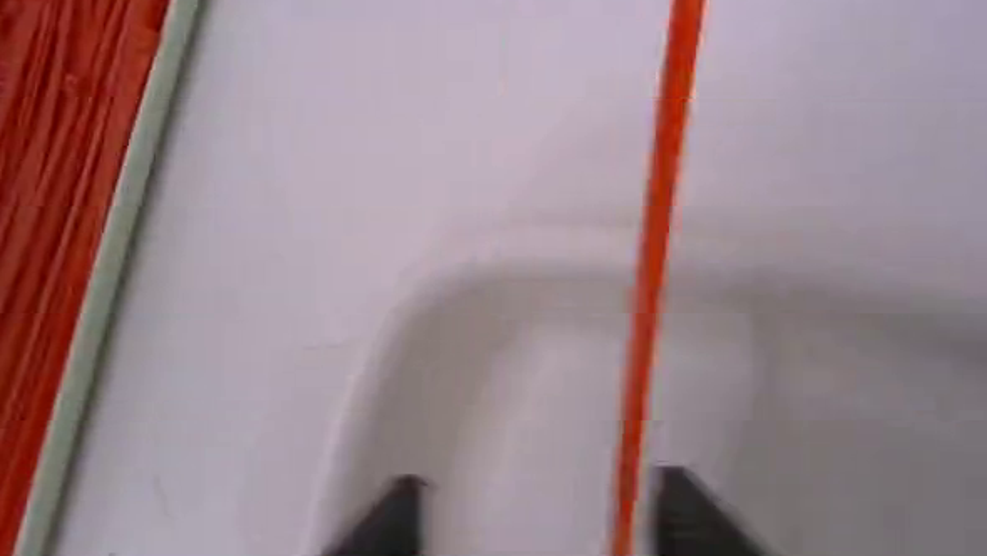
- the tray at (x=126, y=176) L/R of the fingertips: left
- the tray at (x=126, y=176) forward offset from the gripper tips along the tool axis: 7.0 inches
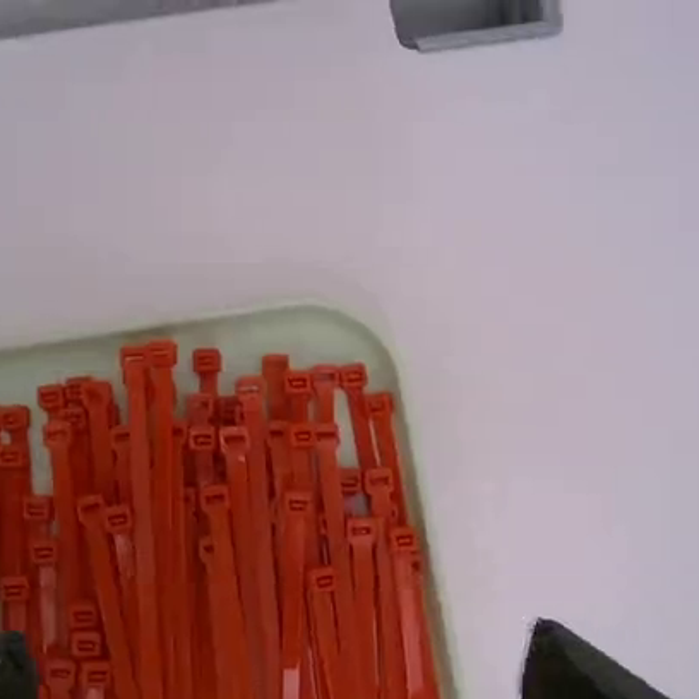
- the pale green tray at (x=280, y=319) forward offset from the gripper tips along the tool axis: 6.1 inches
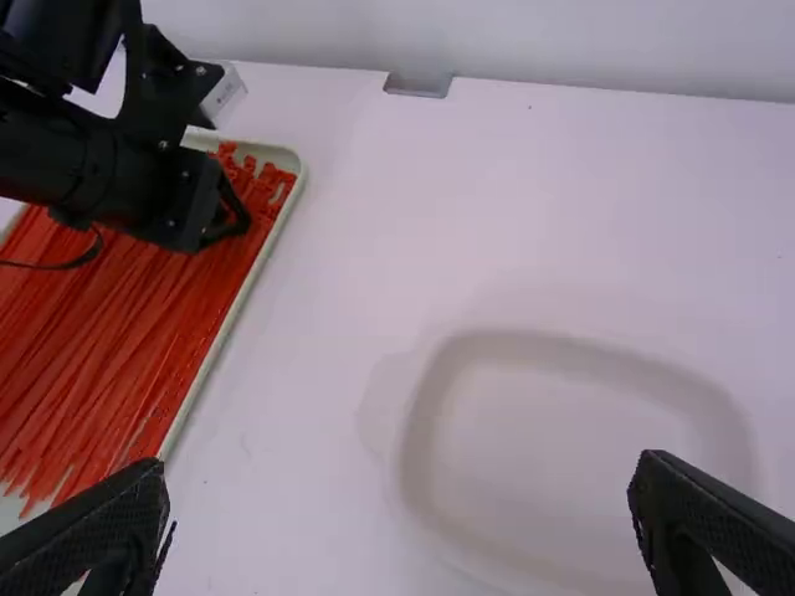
- the empty white dish at (x=584, y=360) forward offset from the gripper tips along the tool axis: 7.5 inches
